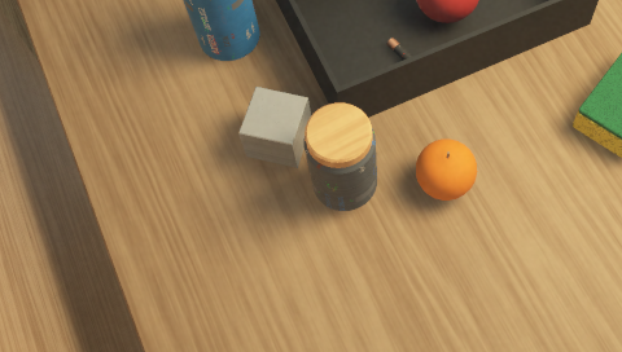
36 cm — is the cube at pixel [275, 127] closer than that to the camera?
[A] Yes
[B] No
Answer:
B
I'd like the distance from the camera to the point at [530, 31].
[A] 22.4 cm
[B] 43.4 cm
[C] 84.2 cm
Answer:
C
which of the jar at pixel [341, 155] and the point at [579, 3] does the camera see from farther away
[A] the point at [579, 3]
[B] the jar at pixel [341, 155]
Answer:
A
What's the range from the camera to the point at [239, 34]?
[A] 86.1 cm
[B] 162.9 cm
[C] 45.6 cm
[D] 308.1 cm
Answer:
A
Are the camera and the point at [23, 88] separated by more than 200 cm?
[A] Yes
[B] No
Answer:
B
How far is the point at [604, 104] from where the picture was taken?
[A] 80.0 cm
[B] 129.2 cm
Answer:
A
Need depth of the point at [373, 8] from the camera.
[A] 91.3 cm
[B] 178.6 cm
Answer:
A
